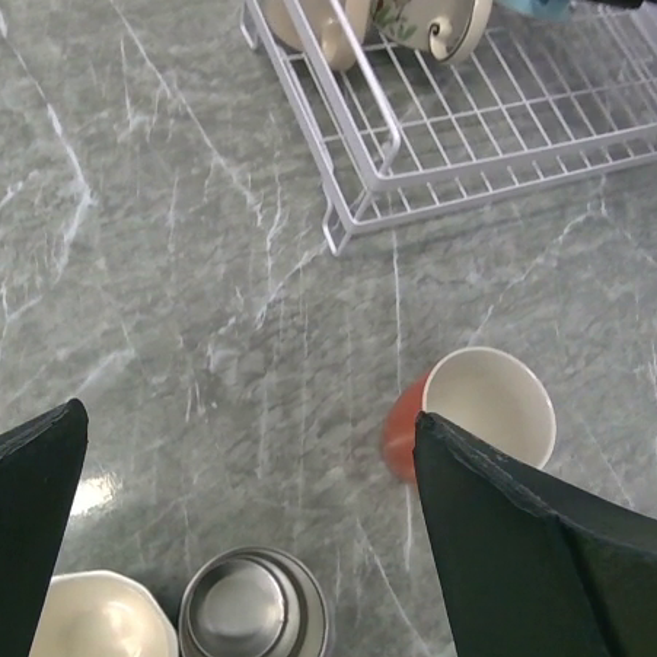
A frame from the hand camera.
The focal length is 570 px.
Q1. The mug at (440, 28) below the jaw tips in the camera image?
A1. No.

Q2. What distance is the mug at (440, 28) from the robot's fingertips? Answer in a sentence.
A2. It's 45.0 cm.

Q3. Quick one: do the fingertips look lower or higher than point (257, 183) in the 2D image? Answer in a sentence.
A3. The fingertips are lower in the 2D image.

